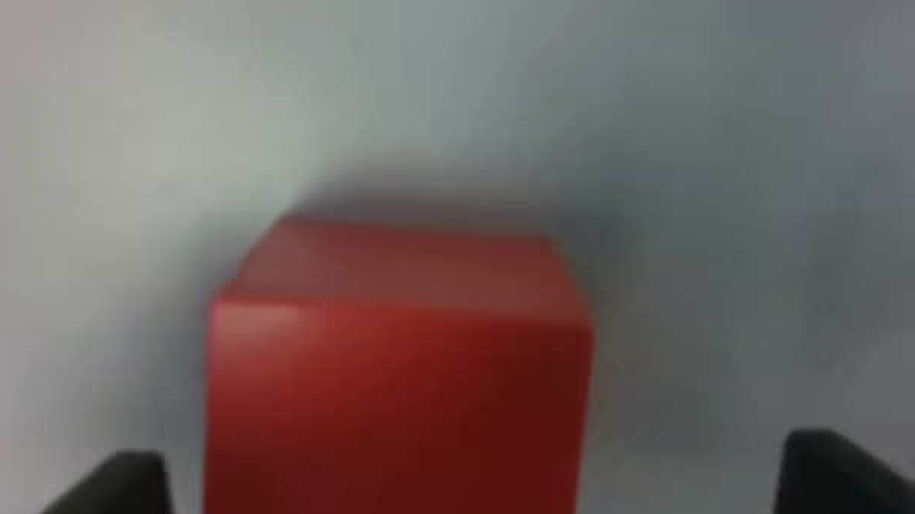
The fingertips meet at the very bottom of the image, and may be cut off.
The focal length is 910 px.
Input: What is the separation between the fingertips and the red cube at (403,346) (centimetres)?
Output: The separation between the fingertips and the red cube at (403,346) measures 3.2cm.
